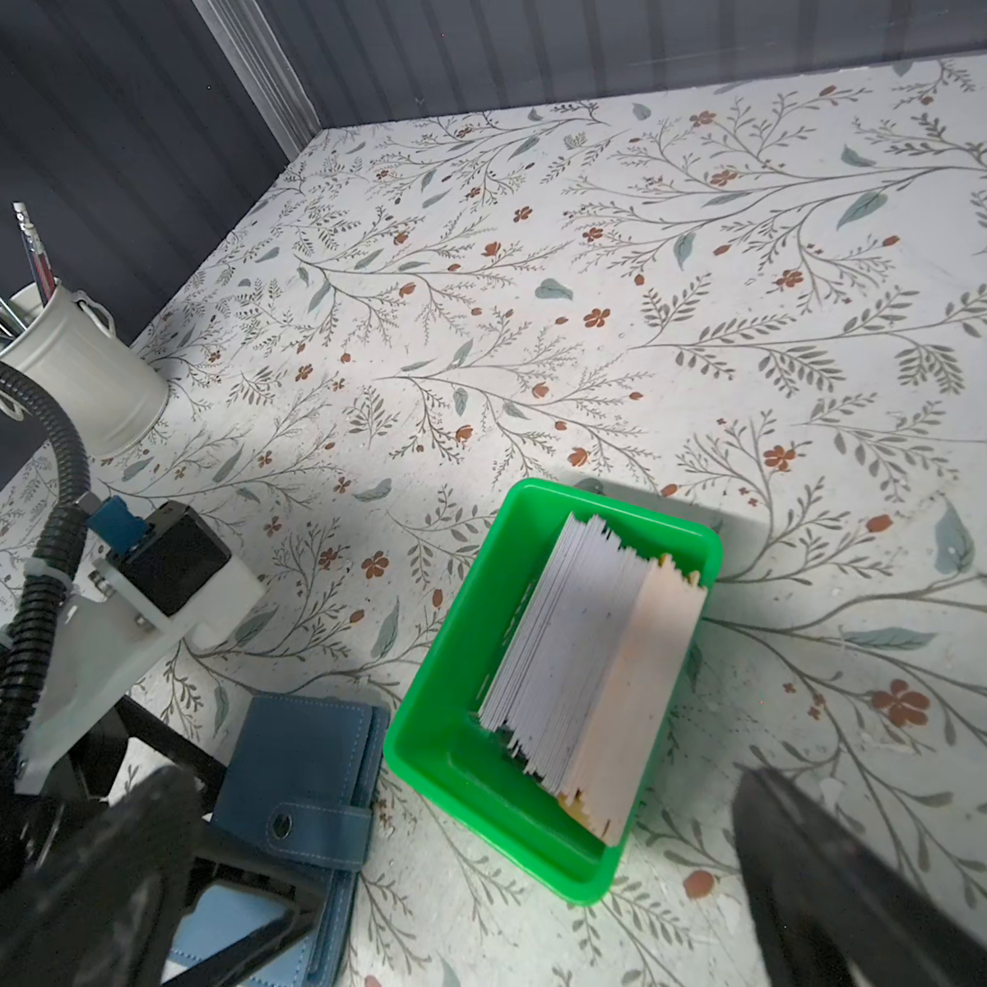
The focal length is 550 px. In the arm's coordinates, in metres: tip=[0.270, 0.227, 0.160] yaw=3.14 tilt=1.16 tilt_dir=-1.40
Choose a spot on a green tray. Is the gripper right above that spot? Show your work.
Green tray: at (448, 758)
Where the gripper would land: (590, 862)
Gap right in the image ≈ -0.059 m
Gap up in the image ≈ 0.040 m
Image right, in the arm's axes = (cos(yaw), sin(yaw)) = (cos(3.14), sin(3.14)) = (-1.000, 0.002)
Image up, in the arm's axes = (-sin(yaw), cos(yaw)) = (-0.002, -1.000)
Move = gap right × image right + gap up × image up = -0.059 × (-1.000, 0.002) + 0.040 × (-0.002, -1.000) = (0.059, -0.040) m
New position = tip + move = (0.270, 0.227) + (0.059, -0.040) = (0.329, 0.187) m
Distance to move = √(0.059² + (-0.040)²) = 0.071 m
Lined up (within 0.02 m)? 0.071 ≥ 0.02, so no
